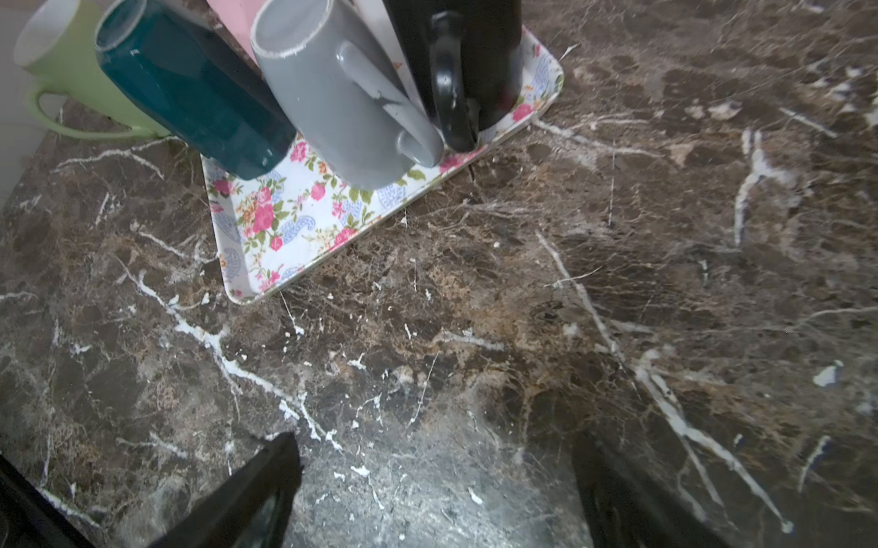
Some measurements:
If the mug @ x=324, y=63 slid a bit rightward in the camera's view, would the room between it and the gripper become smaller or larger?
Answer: smaller
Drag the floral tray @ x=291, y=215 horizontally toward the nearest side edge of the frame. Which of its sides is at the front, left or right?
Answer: left
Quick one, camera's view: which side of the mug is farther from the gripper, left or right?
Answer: left
